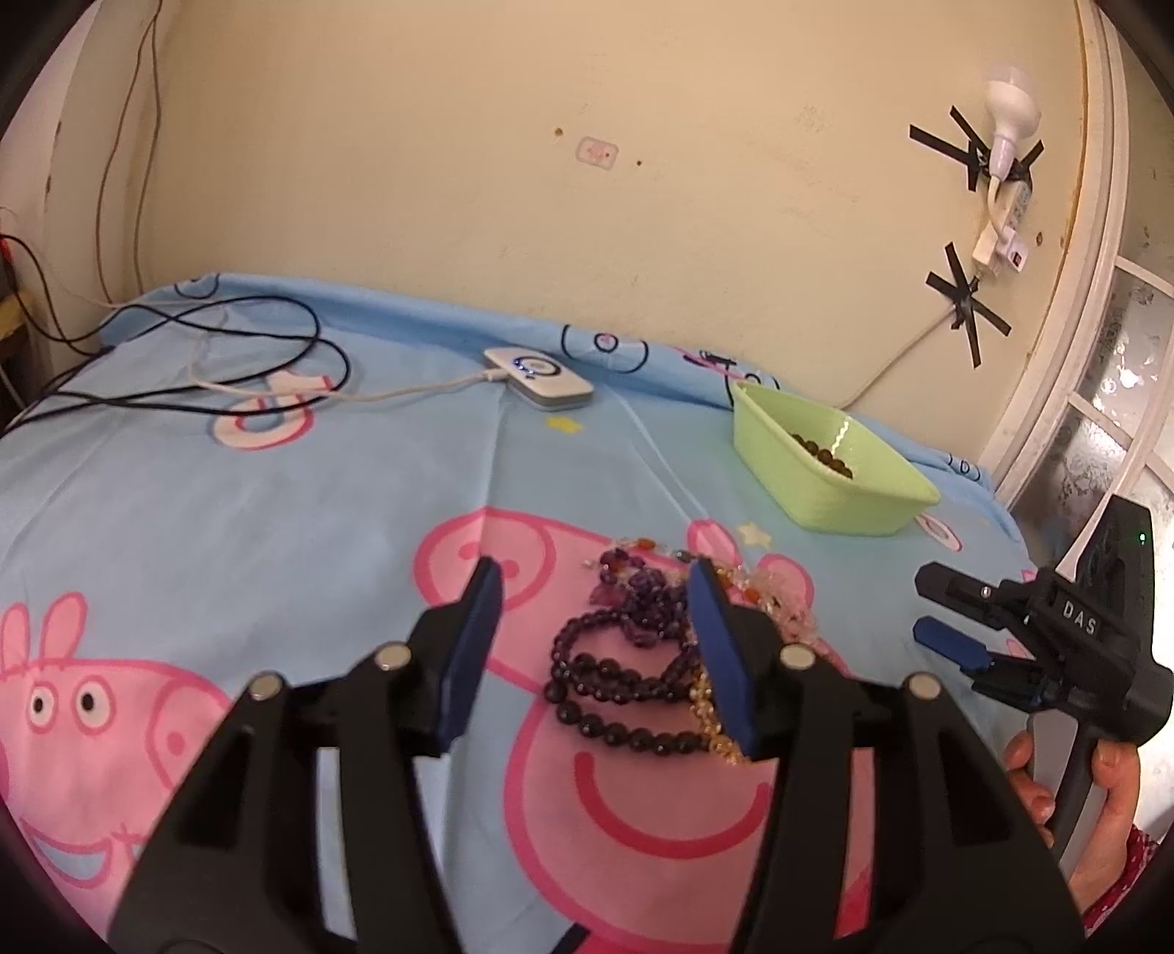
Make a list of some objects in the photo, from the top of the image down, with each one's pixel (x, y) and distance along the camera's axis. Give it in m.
white electronic device: [544, 381], 0.358 m
light green plastic basket: [885, 492], 0.274 m
dark purple bead bracelet: [632, 596], 0.201 m

